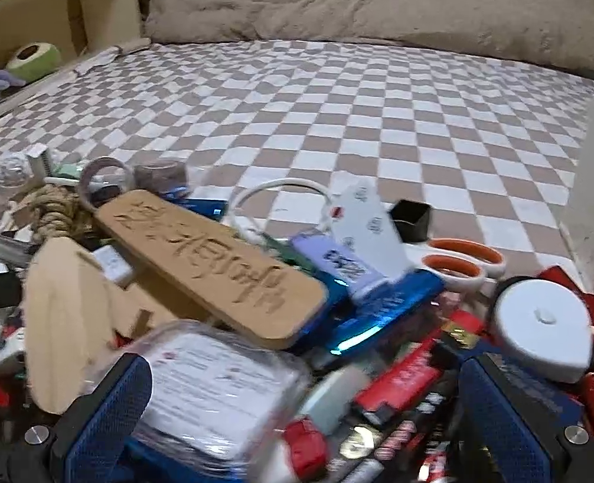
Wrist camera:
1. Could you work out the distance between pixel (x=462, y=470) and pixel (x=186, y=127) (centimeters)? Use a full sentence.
The distance of pixel (x=462, y=470) from pixel (x=186, y=127) is about 44.9 centimeters.
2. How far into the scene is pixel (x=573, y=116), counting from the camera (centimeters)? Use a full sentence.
In camera coordinates, pixel (x=573, y=116) has a depth of 44.3 centimeters.
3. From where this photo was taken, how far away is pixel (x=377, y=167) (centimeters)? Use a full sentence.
Pixel (x=377, y=167) is at a depth of 31.8 centimeters.
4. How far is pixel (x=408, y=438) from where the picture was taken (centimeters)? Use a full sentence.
Seen from the camera, pixel (x=408, y=438) lies at a depth of 11.0 centimeters.
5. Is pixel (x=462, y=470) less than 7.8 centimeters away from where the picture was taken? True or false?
False
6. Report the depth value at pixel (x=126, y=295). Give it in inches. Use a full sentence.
The camera sees pixel (x=126, y=295) at a depth of 6.7 inches.
